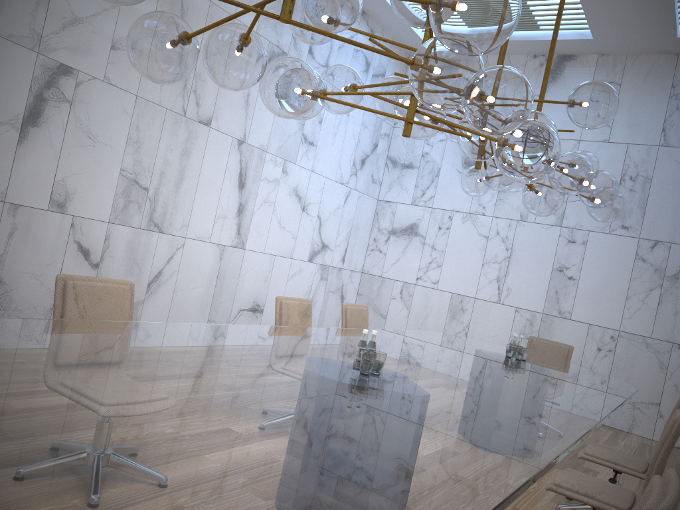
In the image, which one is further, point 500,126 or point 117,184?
point 117,184

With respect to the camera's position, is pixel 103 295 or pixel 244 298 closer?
pixel 103 295

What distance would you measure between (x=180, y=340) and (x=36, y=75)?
3266 mm

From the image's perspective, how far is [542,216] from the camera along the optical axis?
13.5 feet

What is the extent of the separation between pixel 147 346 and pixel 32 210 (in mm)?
3162

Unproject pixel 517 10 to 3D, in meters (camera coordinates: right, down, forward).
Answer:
(0.54, -0.74, 1.79)

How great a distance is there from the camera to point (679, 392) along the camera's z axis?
7322 millimetres

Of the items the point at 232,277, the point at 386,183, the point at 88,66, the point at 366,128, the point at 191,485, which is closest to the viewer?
the point at 191,485

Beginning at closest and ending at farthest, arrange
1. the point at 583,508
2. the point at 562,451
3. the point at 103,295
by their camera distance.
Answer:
the point at 562,451
the point at 103,295
the point at 583,508

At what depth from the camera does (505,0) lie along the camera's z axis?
68.5 inches

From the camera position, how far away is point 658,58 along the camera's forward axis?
791 centimetres

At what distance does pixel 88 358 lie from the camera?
6.89 ft

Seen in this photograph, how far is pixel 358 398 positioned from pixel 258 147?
17.3 feet

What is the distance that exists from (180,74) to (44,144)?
3235mm

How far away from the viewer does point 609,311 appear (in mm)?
7850

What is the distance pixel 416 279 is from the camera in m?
9.35

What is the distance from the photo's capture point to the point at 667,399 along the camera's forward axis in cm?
739

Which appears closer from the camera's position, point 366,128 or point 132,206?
point 132,206

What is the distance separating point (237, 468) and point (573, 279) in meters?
7.58

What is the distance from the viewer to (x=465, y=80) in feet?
7.00

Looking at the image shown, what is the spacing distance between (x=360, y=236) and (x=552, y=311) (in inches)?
125

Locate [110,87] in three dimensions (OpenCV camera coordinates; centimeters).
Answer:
(-211, -154, 542)

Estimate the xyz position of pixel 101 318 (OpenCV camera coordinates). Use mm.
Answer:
(-1294, 345, 3202)
